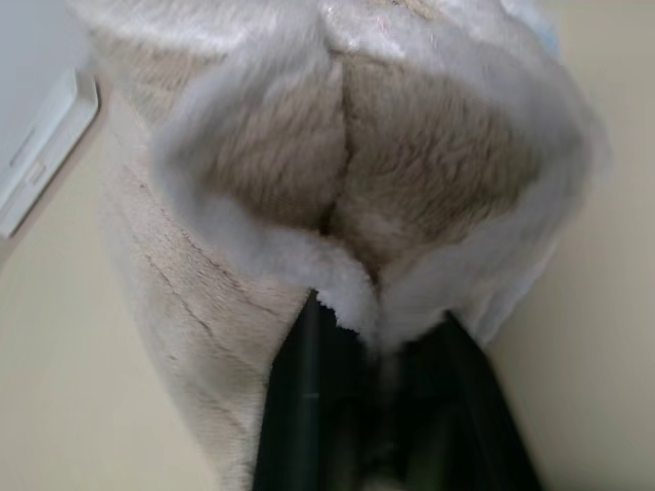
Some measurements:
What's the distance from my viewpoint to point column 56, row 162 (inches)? 16.2 in.
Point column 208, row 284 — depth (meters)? 0.092 m.
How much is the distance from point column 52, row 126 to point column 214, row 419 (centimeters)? 41.5 cm.
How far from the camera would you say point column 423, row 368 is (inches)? 2.5 in.
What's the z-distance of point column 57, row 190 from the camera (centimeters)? 40.0 cm.
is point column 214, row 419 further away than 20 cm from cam No.
